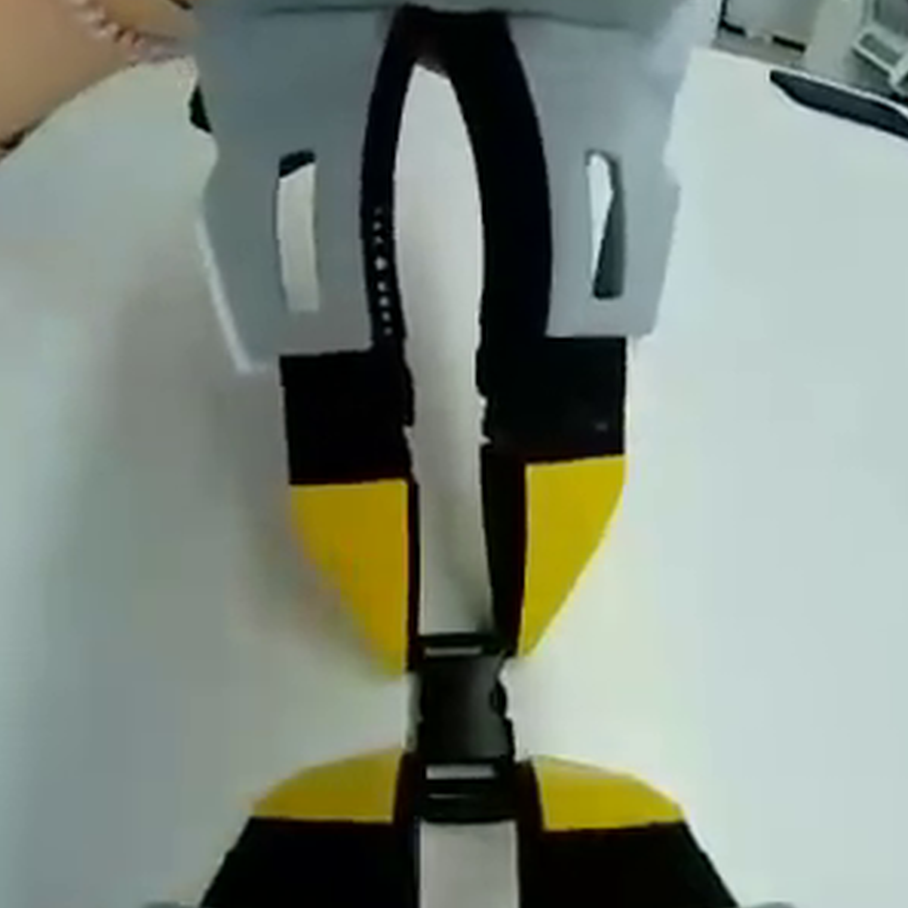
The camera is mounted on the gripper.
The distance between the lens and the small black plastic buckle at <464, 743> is 12 centimetres.
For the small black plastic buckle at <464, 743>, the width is 2 centimetres.
